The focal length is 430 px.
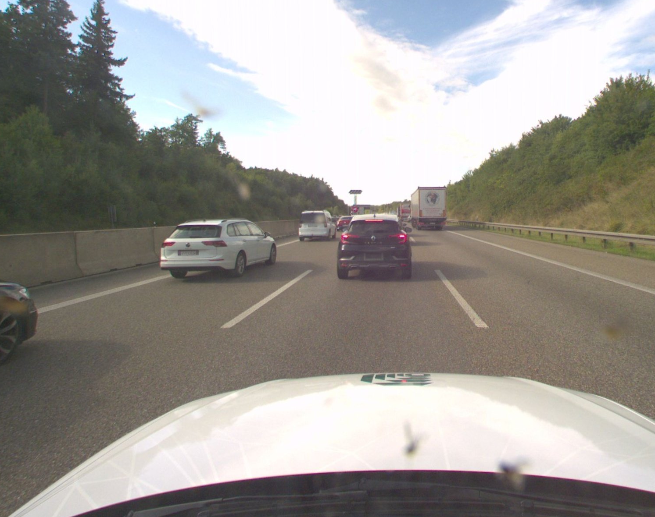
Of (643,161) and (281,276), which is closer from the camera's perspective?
(281,276)

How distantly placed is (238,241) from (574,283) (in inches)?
312

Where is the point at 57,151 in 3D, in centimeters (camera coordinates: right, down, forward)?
(-2705, -1105, 4730)

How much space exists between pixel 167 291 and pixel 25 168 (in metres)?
35.9

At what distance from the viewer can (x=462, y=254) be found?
50.9 ft

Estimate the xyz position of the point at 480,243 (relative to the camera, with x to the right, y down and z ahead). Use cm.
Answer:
(780, -72, 2063)

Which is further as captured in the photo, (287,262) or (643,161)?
(643,161)

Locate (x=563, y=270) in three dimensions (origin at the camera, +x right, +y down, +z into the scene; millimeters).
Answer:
(6269, 334, 10520)

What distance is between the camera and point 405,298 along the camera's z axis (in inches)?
303

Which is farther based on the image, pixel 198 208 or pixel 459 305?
pixel 198 208

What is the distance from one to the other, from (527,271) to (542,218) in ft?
85.4

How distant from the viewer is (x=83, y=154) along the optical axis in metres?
53.8

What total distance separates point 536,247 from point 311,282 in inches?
475

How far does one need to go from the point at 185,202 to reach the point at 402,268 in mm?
61908

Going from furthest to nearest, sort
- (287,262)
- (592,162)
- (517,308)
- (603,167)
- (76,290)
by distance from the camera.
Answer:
(592,162)
(603,167)
(287,262)
(76,290)
(517,308)

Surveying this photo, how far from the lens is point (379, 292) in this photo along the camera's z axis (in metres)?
8.38

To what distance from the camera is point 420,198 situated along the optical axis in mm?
37505

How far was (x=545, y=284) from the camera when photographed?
847cm

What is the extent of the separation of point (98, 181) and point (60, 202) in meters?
5.28

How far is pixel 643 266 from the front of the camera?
34.8ft

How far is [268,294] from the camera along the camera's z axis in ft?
28.7

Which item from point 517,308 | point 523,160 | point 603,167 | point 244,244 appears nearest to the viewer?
point 517,308

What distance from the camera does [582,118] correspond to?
53904 millimetres
